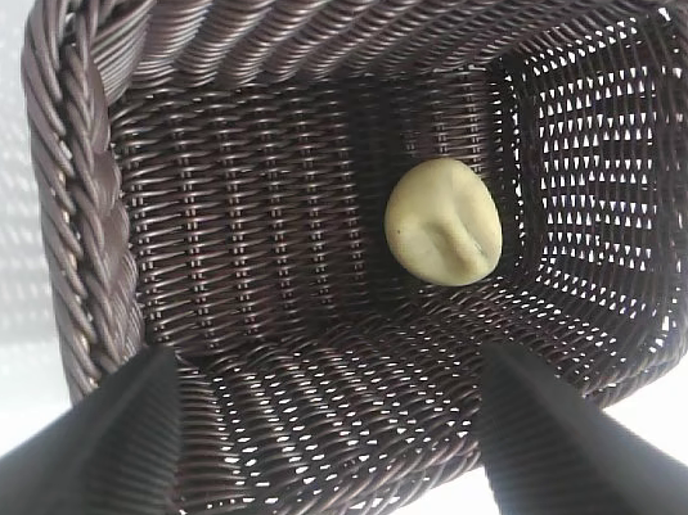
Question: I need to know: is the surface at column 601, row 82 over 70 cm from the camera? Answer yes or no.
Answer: no

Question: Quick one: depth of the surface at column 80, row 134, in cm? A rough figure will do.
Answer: approx. 16 cm

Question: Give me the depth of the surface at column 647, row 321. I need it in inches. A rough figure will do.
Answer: approx. 12 in

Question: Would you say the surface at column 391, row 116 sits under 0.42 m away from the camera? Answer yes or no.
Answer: yes

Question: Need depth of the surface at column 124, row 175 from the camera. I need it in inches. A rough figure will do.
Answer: approx. 10 in

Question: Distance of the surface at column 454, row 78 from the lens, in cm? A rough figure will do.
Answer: approx. 32 cm

